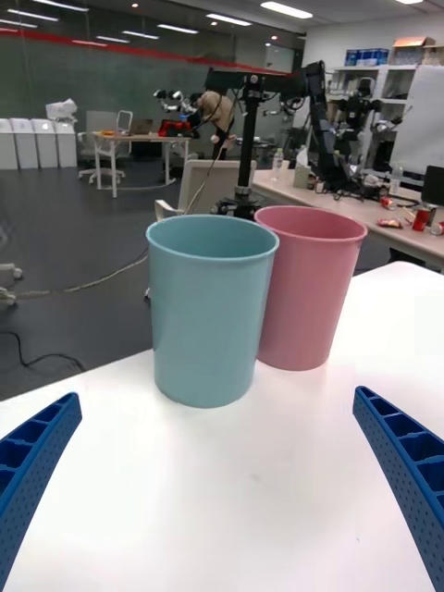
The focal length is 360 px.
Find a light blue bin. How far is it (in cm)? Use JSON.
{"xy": [209, 314], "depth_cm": 41.6}
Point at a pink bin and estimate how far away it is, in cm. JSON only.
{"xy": [309, 288], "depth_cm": 50.0}
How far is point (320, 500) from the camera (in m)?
0.377
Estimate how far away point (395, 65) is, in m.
6.235
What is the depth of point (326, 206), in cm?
196.2
